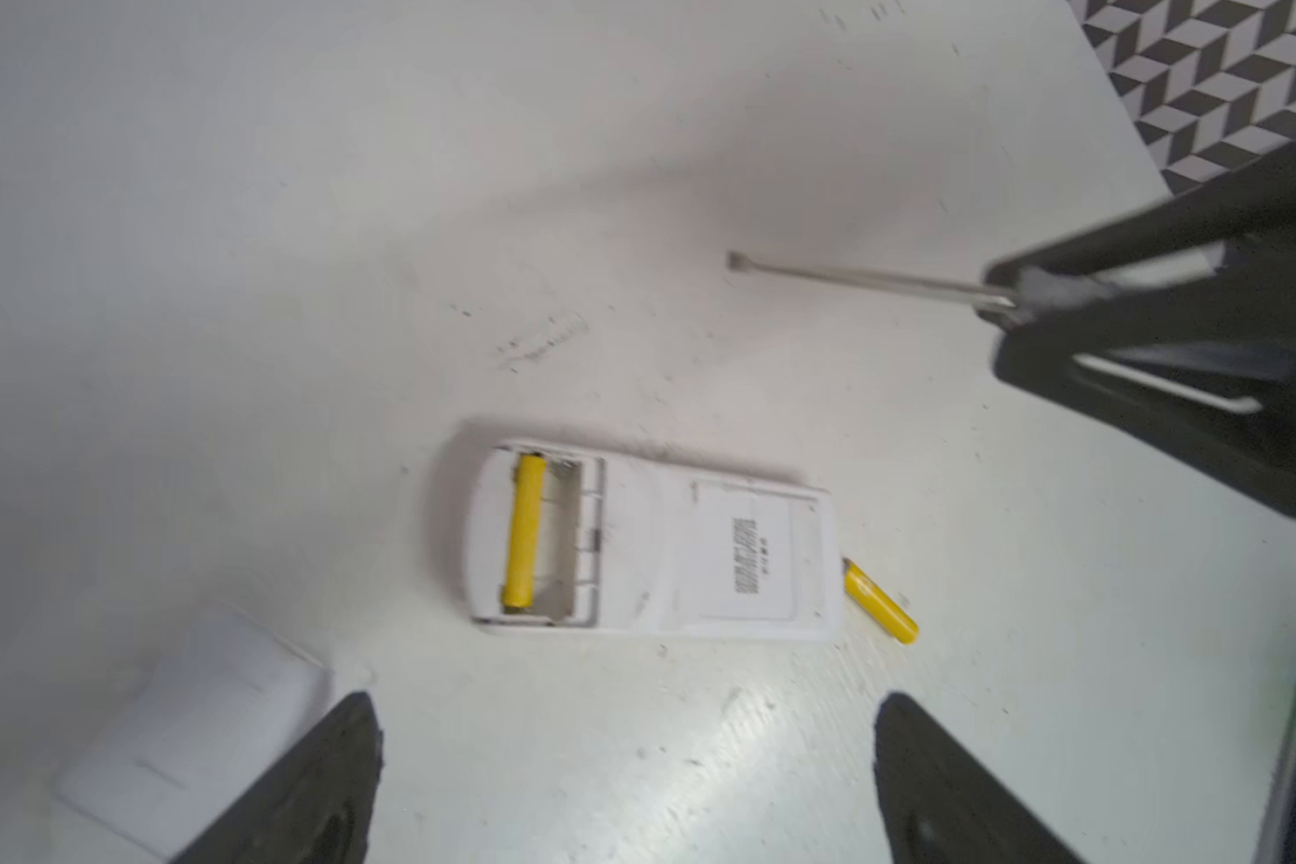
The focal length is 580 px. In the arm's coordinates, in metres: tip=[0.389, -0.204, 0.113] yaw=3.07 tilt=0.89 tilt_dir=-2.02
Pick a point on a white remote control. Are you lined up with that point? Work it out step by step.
White remote control: pixel (703, 543)
Spot straight below the gripper: (480, 678)
Error right in the picture ≈ 0.070 m
Error up in the picture ≈ 0.038 m
Picture right, in the arm's axes = (cos(yaw), sin(yaw)) = (cos(3.07), sin(3.07)) = (-0.997, 0.072)
Picture up, in the arm's axes = (-sin(yaw), cos(yaw)) = (-0.072, -0.997)
Move = error right × picture right + error up × picture up = 0.070 × (-0.997, 0.072) + 0.038 × (-0.072, -0.997) = (-0.073, -0.033) m
Target = tip + move = (0.389, -0.204) + (-0.073, -0.033) = (0.316, -0.237) m
Length of the move = √((-0.073)² + (-0.033)²) = 0.080 m
Lined up (within 0.02 m)? 0.080 ≥ 0.02, so no
